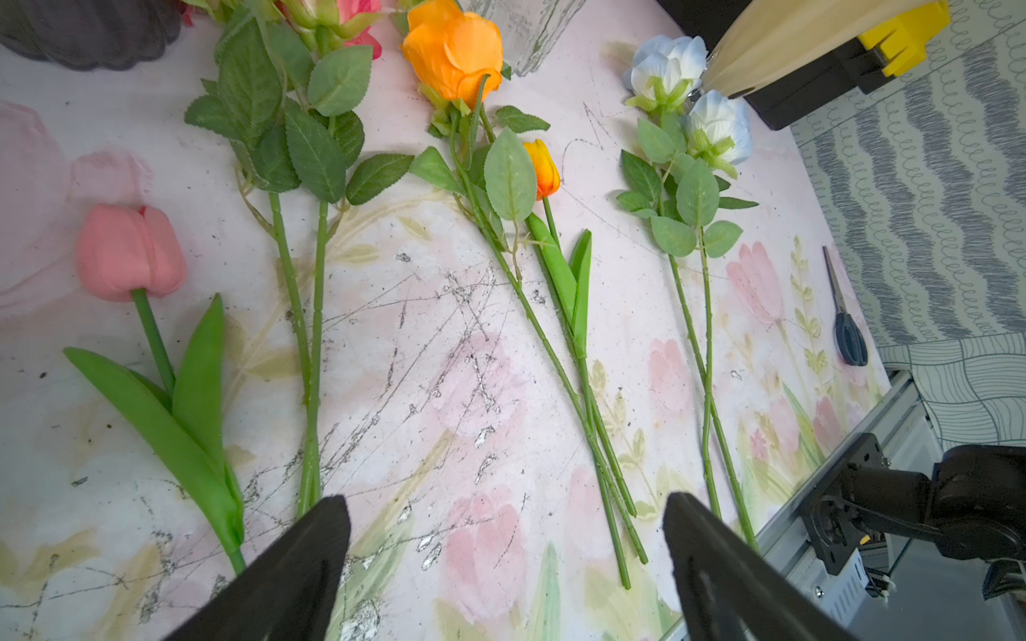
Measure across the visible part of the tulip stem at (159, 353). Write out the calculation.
Physical size ≈ 5.0 cm
Edge pixels: (137, 288), (173, 393)
Size in pixels = √((173 - 137)² + (393 - 288)²) = 111 px
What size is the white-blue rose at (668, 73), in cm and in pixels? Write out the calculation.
Physical size ≈ 7.5 cm
Edge pixels: (626, 72), (701, 75)
Size in pixels = √((701 - 626)² + (75 - 72)²) = 75 px
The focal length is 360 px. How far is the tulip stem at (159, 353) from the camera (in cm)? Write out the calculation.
Distance = focal length × physical size / size in pixels = 360 × 5.0 / 111 = 16.2 cm
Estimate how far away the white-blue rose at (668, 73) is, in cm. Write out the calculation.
Distance = focal length × physical size / size in pixels = 360 × 7.5 / 75 = 36.0 cm
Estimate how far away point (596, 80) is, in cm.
39.0
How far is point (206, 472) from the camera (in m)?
0.17
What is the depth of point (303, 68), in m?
0.24
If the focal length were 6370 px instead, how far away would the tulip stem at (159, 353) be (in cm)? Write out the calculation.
Distance = focal length × physical size / size in pixels = 6370 × 5.0 / 111 = 286.9 cm
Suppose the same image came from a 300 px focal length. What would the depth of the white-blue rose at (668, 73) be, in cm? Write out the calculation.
Distance = focal length × physical size / size in pixels = 300 × 7.5 / 75 = 30.0 cm
